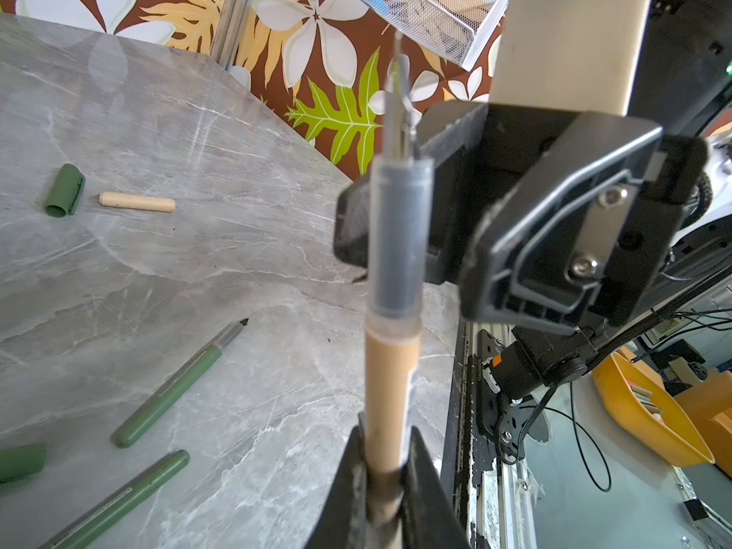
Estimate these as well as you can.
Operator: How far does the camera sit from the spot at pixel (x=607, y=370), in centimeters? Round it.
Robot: 64 cm.
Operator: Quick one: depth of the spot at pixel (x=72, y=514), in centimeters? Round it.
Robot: Around 17 cm.
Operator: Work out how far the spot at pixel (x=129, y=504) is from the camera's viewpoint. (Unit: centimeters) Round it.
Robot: Close to 18 cm.
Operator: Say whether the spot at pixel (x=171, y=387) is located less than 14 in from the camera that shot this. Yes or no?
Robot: yes
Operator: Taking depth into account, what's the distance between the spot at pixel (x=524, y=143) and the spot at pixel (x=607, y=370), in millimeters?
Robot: About 748 mm.
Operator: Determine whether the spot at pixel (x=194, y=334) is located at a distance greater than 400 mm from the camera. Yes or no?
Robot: no
